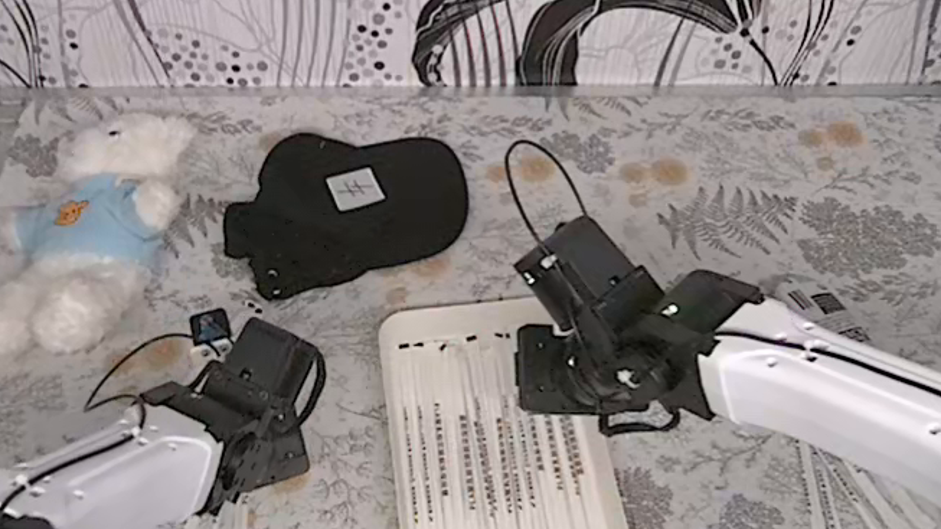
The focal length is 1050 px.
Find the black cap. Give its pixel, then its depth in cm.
(322, 209), 108.7 cm
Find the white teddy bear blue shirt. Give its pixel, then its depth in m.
(90, 241), 1.018 m
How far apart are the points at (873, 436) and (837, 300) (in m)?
0.532
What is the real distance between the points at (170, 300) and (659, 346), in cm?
58.8
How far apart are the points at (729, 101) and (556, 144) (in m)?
0.222
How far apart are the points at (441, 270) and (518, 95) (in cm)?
28.3
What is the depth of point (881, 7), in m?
1.197
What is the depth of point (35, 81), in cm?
126.8
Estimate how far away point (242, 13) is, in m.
1.189
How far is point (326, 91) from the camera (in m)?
1.271
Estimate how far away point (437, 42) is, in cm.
123.7
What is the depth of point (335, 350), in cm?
102.0
